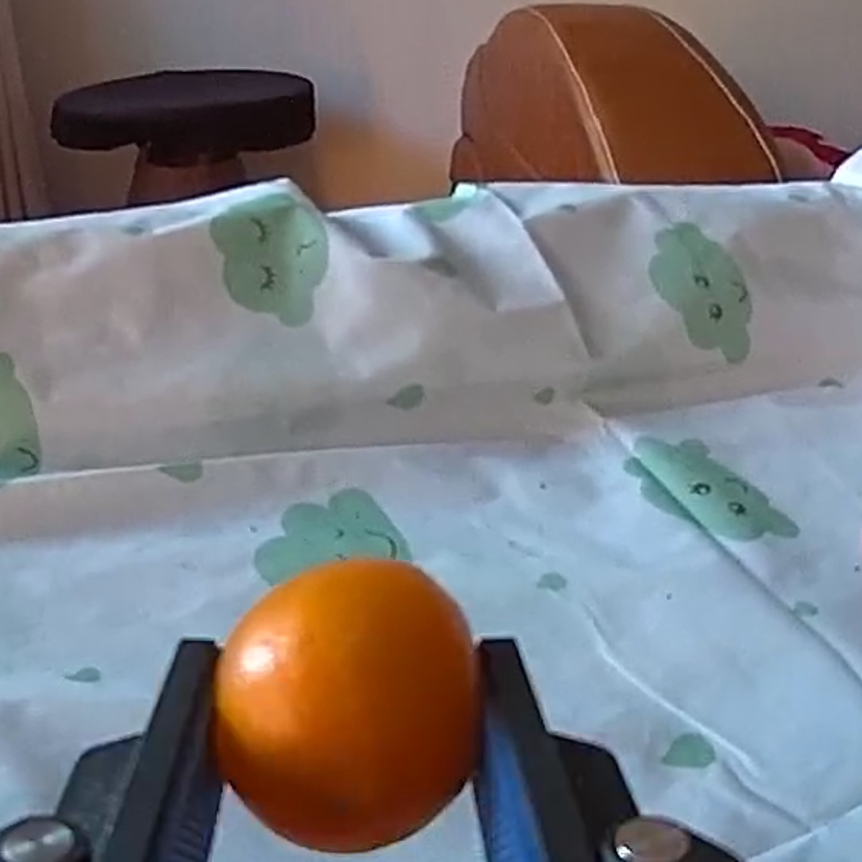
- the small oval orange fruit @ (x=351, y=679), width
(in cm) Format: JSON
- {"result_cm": 3.1}
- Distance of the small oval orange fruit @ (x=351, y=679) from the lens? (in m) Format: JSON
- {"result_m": 0.101}
